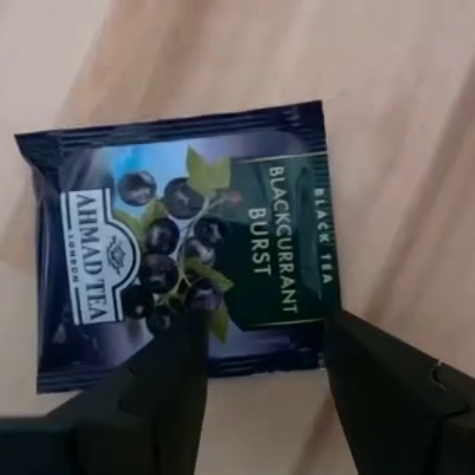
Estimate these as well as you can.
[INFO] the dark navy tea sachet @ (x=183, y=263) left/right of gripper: Left
